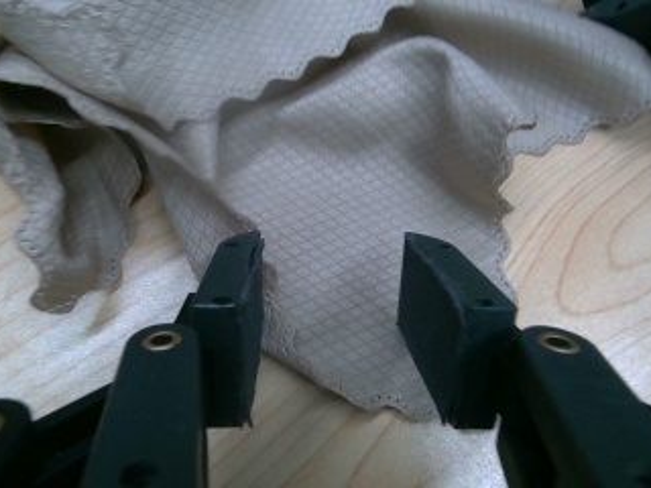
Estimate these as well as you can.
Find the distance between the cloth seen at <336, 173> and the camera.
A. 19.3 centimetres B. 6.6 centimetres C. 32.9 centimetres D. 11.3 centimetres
D
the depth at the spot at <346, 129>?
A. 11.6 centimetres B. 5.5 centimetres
A
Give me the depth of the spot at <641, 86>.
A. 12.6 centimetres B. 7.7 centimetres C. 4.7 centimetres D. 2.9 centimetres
A
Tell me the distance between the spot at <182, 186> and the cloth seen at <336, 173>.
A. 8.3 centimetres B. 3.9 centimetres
B
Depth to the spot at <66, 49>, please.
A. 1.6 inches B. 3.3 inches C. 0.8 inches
B
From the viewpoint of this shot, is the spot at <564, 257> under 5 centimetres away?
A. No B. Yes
A
